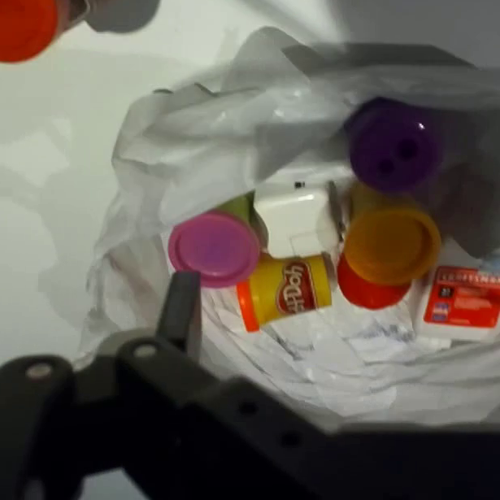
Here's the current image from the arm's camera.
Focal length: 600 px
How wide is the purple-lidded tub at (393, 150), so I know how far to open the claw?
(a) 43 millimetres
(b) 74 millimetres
(a)
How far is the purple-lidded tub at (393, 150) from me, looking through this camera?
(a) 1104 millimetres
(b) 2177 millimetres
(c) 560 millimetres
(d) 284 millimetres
(d)
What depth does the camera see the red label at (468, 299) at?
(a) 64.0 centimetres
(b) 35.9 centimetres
(b)
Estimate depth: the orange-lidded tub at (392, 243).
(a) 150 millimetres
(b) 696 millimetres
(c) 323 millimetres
(c)
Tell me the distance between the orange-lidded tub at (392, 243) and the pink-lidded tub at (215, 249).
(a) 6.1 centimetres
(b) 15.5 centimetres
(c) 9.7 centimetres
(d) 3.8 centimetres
(c)
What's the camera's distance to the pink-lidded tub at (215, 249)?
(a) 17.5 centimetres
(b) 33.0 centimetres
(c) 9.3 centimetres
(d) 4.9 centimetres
(b)
